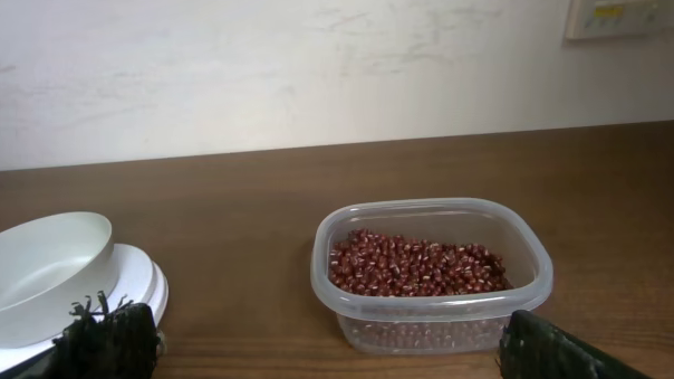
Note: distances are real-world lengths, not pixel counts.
* **straight-line distance pixel (x=359, y=72) to pixel (x=556, y=94):** 313 mm.
* **pixel (x=306, y=121) distance from pixel (x=69, y=57):** 382 mm.
* **depth excess of pixel (x=359, y=72) over pixel (x=182, y=255):** 168 mm.
* **pixel (x=69, y=57) depth estimate:** 559 mm.
* **pixel (x=556, y=94) depth value:** 572 mm.
